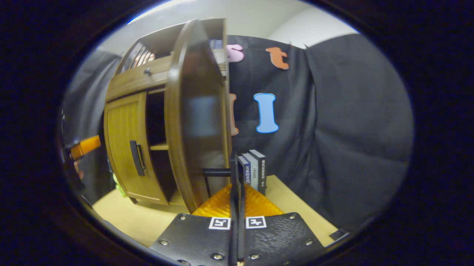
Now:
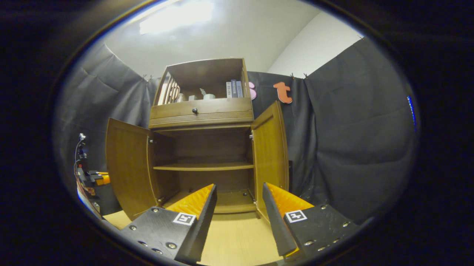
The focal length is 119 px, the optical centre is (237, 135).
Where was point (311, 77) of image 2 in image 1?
[313, 48]
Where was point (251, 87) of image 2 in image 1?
[238, 49]
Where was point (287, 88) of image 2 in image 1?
[283, 54]
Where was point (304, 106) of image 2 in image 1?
[303, 75]
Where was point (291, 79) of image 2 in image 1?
[289, 47]
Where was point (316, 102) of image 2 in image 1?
[317, 71]
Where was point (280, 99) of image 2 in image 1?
[274, 64]
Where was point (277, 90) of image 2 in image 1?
[271, 54]
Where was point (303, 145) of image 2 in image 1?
[300, 120]
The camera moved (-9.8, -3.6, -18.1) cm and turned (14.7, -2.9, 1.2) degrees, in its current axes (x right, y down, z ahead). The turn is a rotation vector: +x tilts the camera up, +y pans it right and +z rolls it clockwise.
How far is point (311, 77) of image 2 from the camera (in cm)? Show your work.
Match in image 1: (313, 48)
Lens distortion: too large to triangulate
Depth ≈ 92.2 cm
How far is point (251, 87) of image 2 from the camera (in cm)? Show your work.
Match in image 1: (238, 49)
Lens distortion: too large to triangulate
Depth ≈ 98.1 cm
